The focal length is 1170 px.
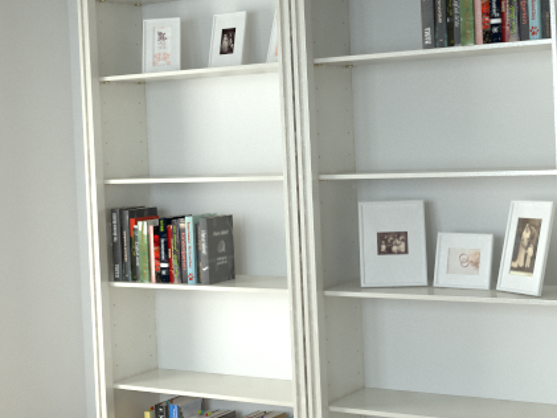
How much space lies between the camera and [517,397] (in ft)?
13.7

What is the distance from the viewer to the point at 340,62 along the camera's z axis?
415 cm

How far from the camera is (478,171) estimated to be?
384cm

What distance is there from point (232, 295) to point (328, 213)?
0.71 meters

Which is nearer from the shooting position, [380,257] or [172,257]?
[380,257]

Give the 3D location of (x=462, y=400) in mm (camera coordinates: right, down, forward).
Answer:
(645, 671, 4214)

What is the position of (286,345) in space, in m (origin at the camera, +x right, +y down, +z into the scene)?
(0.03, 0.54, 4.65)

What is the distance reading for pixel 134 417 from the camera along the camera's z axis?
4838 mm

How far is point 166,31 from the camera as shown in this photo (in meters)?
4.65

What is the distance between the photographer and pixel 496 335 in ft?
13.8

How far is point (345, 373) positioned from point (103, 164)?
4.15 feet

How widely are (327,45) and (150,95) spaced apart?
38.4 inches

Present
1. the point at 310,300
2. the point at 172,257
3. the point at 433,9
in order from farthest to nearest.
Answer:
the point at 172,257
the point at 310,300
the point at 433,9

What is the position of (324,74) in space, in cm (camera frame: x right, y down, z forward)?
(17, -48, 423)

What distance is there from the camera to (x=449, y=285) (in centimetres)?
410

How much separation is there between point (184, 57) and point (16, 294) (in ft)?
3.93

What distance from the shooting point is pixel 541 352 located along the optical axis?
4.12 m

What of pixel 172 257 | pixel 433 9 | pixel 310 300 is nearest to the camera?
pixel 433 9

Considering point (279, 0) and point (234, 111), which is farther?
point (234, 111)

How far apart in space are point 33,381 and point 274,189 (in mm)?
1317

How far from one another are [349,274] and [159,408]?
0.98 m

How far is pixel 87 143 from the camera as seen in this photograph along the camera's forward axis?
460cm
